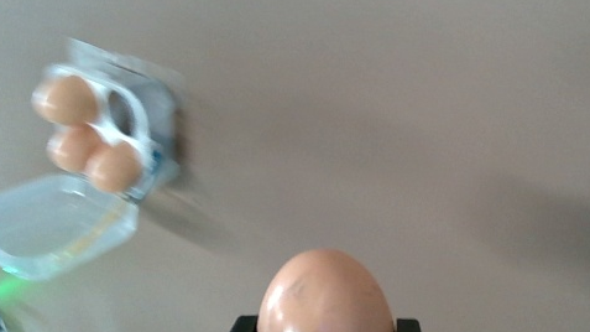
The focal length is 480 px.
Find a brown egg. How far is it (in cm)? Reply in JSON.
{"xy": [63, 99], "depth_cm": 36.9}
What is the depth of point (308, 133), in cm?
32.7
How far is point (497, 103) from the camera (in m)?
0.257
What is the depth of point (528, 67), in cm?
24.2
